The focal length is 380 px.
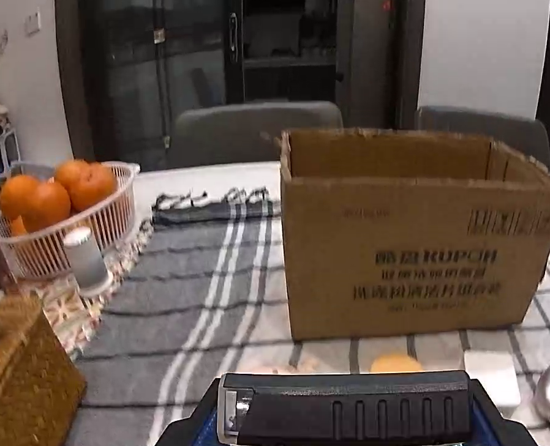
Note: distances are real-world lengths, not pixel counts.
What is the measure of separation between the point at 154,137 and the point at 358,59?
3.275ft

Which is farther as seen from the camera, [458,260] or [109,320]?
[109,320]

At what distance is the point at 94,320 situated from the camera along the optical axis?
0.371 m

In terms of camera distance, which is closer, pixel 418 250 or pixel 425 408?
pixel 425 408

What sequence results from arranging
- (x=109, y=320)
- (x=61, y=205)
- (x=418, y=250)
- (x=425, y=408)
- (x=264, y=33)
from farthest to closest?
(x=264, y=33), (x=61, y=205), (x=109, y=320), (x=418, y=250), (x=425, y=408)

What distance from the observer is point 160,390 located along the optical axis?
0.284m

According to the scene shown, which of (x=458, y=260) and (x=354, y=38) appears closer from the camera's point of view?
(x=458, y=260)

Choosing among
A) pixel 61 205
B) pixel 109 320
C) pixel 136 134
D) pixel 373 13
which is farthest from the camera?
pixel 136 134

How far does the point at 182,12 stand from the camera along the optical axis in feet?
4.658

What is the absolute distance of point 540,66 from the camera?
127.5cm

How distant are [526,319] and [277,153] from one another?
57.3 cm

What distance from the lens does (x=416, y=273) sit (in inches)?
10.74

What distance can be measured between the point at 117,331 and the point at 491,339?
14.54 inches

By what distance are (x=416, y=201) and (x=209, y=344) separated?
218 millimetres

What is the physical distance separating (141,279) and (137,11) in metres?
1.500

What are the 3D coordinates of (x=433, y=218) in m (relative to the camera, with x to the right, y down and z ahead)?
(0.110, -0.005, 0.249)

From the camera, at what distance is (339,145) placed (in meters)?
0.373

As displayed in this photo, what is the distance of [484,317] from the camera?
295 mm

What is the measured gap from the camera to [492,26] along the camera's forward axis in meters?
1.236

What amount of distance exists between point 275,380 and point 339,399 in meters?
0.018

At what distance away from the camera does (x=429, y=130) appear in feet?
2.526

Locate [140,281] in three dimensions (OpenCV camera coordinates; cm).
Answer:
(-16.0, 6.3, 42.2)

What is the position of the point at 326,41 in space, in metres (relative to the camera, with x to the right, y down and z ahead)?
(0.409, -1.733, 3.263)
